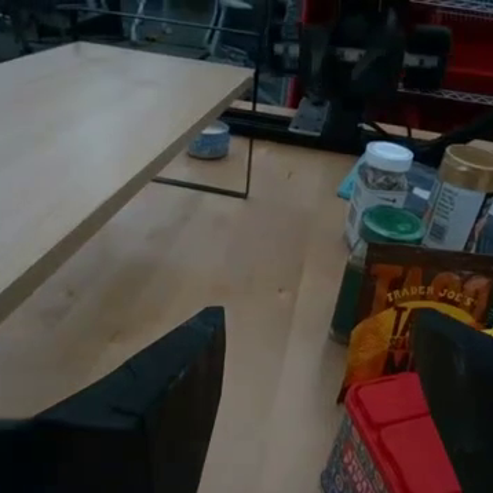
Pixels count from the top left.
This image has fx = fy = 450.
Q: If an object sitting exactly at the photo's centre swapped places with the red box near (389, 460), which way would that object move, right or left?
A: right
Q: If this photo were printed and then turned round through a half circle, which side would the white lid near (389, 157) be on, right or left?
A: left
